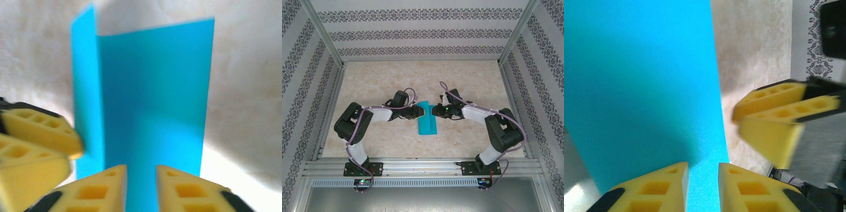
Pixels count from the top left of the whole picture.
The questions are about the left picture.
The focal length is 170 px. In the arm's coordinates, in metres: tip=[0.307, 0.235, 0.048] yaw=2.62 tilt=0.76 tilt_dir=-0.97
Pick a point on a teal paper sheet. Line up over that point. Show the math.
Teal paper sheet: at (154, 88)
Going straight down, the gripper lands at: (176, 151)
Offset right in the picture: about -0.019 m
Offset up in the picture: about 0.043 m
Picture right, in the arm's axes = (cos(yaw), sin(yaw)) = (cos(2.62), sin(2.62)) = (-0.867, 0.498)
Picture up, in the arm's axes = (-sin(yaw), cos(yaw)) = (-0.498, -0.867)
Move = offset right * picture right + offset up * picture up = -0.019 * (-0.867, 0.498) + 0.043 * (-0.498, -0.867) = (-0.005, -0.047) m
Goal = tip + move = (0.307, 0.235) + (-0.005, -0.047) = (0.302, 0.188) m
Length of the move = sqrt((-0.005)^2 + (-0.047)^2) = 0.047 m
Lined up before moving (within 0.02 m)? 0.047 >= 0.02, so no
